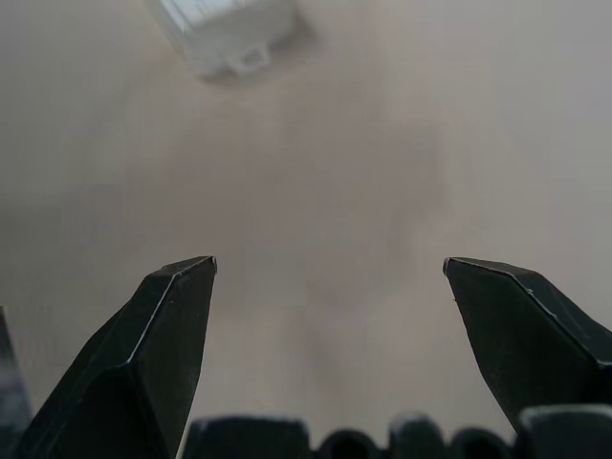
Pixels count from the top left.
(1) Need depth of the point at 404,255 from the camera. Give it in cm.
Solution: 16.8 cm
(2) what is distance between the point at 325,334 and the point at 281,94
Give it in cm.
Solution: 12.1 cm
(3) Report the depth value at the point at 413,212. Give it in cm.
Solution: 17.8 cm
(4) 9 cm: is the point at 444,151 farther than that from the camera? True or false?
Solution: true
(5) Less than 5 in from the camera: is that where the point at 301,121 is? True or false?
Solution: false
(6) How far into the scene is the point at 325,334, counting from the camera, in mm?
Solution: 151 mm
